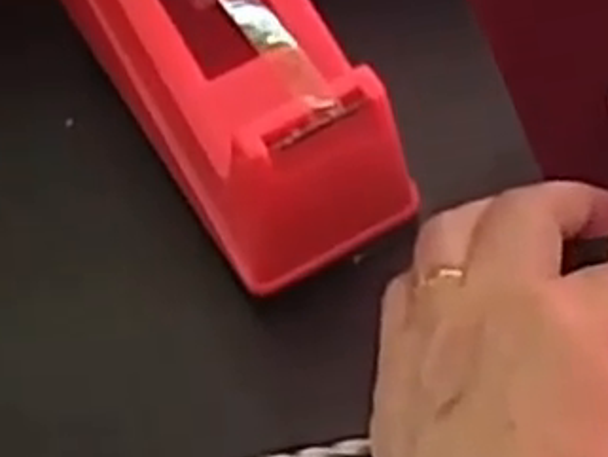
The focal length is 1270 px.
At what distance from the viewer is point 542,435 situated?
0.30 metres

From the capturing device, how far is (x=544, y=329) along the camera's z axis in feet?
1.03

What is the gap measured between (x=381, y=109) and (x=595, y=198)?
75 mm

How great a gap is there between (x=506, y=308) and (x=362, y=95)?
0.07m

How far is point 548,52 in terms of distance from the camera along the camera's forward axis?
1.977 ft

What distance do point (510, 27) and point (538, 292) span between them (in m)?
0.31

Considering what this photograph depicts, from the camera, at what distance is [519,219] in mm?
362

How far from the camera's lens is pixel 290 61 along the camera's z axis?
0.35 metres

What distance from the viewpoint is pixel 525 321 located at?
317 mm

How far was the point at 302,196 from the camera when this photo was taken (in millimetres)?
356

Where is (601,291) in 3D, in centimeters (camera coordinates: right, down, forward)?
(7.5, 1.6, 32.4)

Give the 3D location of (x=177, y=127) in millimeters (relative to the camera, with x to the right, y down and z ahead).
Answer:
(-38, -30, 382)

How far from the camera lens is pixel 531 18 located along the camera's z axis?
23.64 inches

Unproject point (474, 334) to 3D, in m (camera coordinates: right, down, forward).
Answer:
(0.043, 0.027, 0.327)

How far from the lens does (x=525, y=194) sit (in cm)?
36.8
